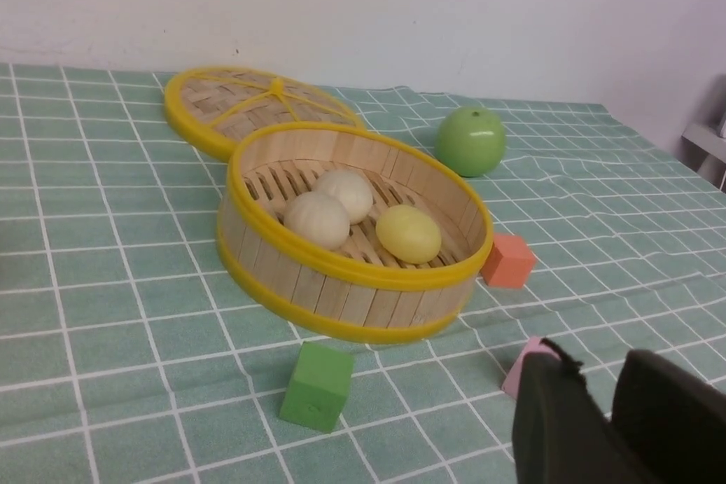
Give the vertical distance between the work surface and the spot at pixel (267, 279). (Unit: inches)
0.9 inches
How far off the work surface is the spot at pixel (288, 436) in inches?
0.0 inches
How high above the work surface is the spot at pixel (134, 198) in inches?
0.0 inches
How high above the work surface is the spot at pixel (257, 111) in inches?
0.8 inches
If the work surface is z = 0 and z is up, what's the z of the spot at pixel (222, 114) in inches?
0.7 inches
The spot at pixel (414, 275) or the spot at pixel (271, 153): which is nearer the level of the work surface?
The spot at pixel (271, 153)
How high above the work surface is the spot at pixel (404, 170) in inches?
1.7 inches
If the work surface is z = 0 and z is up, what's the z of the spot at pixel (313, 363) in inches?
1.3 inches
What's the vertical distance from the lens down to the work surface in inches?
11.8 inches
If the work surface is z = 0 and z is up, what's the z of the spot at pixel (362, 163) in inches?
1.3 inches
